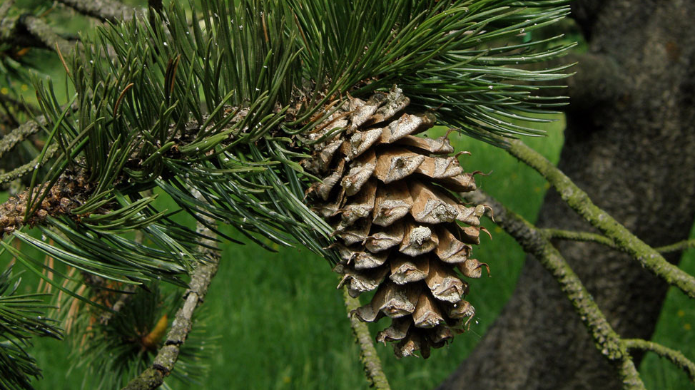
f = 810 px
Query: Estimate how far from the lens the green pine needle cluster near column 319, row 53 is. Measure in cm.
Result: 35.2 cm.
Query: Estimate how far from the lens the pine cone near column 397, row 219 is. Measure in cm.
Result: 33.0 cm.
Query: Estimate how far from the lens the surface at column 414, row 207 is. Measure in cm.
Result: 33.4 cm.
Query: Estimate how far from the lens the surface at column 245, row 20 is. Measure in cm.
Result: 34.1 cm.
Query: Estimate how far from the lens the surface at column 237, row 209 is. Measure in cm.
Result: 34.2 cm.
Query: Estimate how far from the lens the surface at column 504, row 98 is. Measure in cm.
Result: 38.7 cm.
